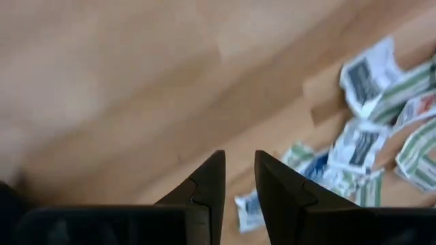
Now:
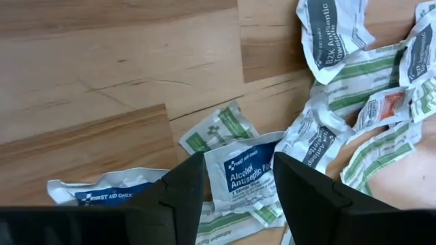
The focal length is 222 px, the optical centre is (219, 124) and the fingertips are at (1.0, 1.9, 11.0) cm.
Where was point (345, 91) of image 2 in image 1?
[382, 107]
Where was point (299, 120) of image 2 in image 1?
[343, 135]
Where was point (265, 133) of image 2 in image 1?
[320, 149]
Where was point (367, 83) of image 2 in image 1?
[403, 95]
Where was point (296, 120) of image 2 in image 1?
[341, 136]
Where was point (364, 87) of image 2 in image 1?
[399, 99]
